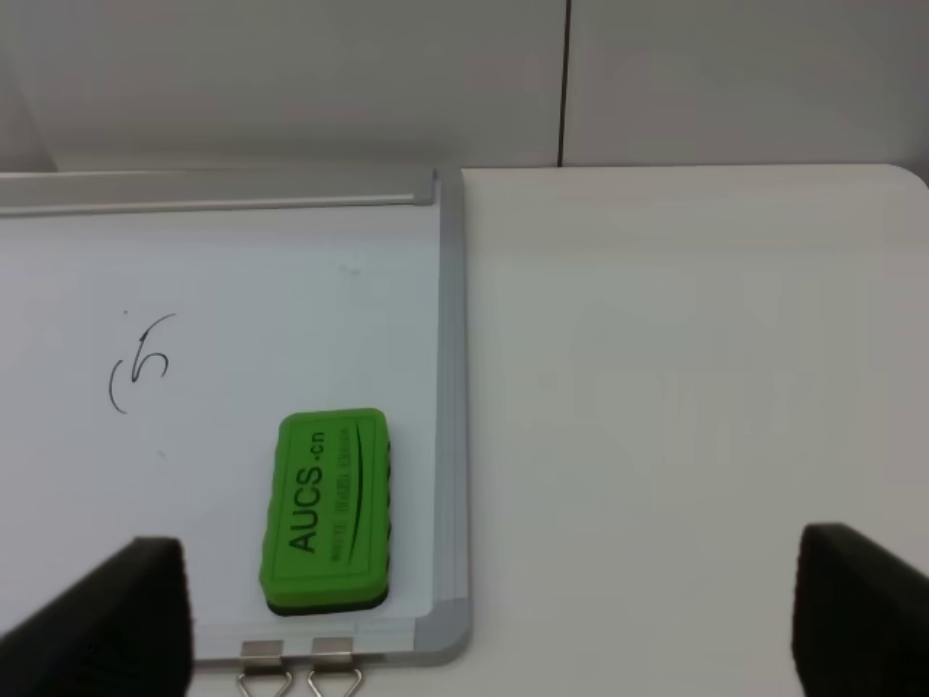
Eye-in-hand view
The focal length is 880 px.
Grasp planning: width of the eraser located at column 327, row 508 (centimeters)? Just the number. 5.8
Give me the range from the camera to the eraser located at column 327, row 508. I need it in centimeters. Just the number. 42.4
